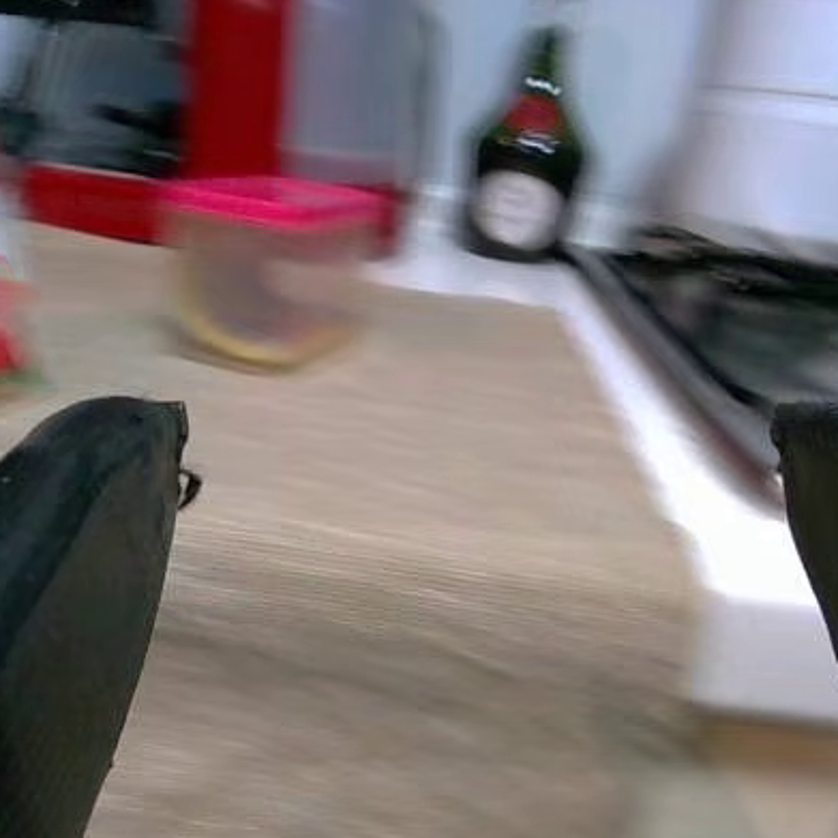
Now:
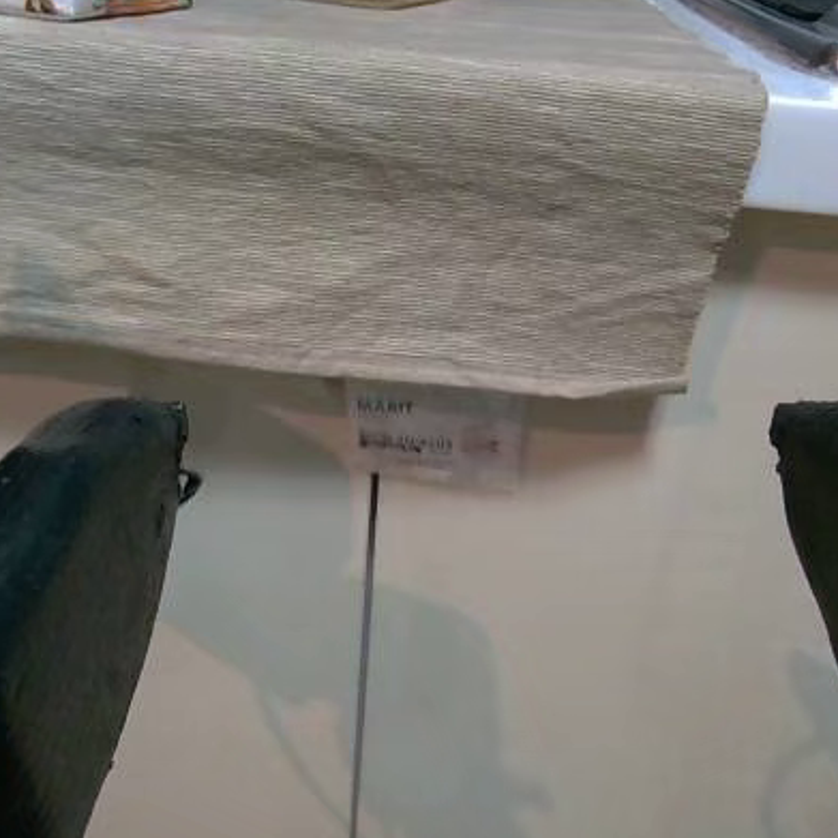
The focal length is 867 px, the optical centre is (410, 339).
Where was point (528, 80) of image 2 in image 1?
[418, 555]
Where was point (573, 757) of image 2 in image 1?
out of view
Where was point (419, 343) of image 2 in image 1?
out of view
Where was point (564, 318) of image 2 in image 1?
[460, 829]
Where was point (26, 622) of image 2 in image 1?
on the gripper
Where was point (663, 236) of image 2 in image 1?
[581, 741]
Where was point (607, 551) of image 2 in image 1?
out of view
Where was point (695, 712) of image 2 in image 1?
out of view
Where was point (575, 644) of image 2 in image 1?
out of view
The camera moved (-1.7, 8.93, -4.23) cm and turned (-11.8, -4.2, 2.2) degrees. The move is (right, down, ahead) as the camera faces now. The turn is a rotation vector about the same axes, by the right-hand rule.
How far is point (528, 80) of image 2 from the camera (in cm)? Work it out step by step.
In image 1: (418, 555)
Lens distortion: small
Corrected for the turn = (418, 555) rotated by (11.8, 4.2, -2.2) degrees = (485, 371)
Parallax in y = 371 − 80 = 291 px
Pixels from centre = 371 − 339 = 32 px
Depth = (focal length × move down − pixels from centre × move ahead) ÷ parallax = (867 × 8.93 − 32 × (-4.23)) ÷ 291 = (7742.31 − (-135.36)) ÷ 291 = 7877.67 ÷ 291 = 27.1 cm
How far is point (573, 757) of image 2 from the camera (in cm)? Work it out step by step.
In image 1: out of view, so can't triangulate
Depth ≈ 44.5 cm
